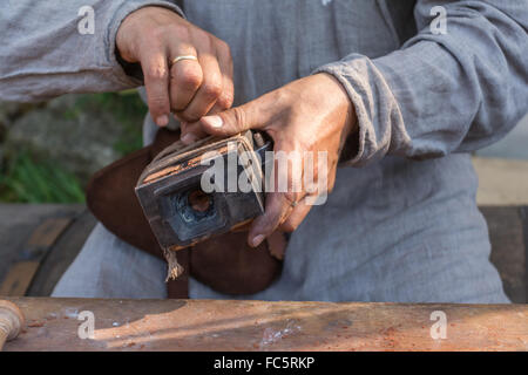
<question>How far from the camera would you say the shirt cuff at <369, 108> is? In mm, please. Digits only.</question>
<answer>932</answer>
